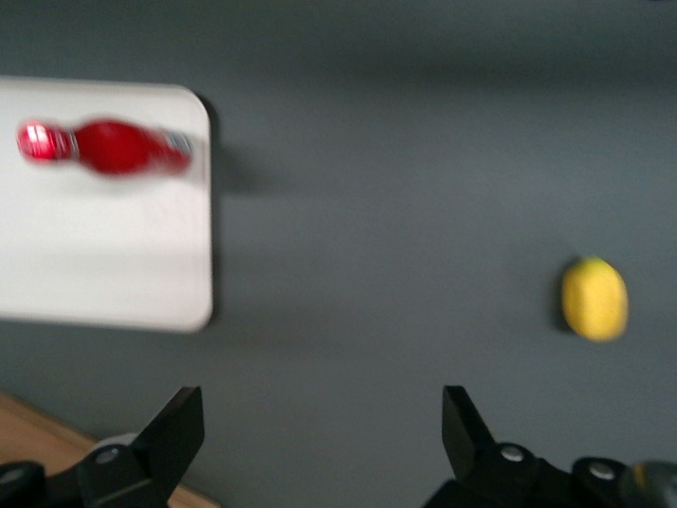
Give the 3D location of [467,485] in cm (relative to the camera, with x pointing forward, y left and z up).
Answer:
(7.9, -2.4, -4.5)

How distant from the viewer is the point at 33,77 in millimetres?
429

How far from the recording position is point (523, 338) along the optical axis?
466 mm

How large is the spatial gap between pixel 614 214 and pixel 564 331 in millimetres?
140

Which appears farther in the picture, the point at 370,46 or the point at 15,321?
the point at 15,321

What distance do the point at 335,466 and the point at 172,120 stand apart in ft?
1.477

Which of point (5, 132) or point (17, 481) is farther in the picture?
point (5, 132)

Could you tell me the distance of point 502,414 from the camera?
1.595 ft

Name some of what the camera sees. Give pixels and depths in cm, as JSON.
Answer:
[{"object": "bottle", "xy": [111, 147], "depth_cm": 31.4}, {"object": "tray", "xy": [95, 254], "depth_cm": 46.5}]

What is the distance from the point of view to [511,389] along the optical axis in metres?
0.479

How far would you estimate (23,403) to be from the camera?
0.510 meters

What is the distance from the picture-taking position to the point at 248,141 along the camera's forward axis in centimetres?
43.5

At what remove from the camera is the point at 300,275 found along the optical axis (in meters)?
0.462

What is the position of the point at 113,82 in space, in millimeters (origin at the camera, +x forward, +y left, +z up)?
(427, 243, 183)

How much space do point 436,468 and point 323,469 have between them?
141 mm

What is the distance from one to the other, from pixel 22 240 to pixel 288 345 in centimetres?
32.9

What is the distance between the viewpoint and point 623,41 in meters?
0.401

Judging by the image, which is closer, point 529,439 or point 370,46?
point 370,46
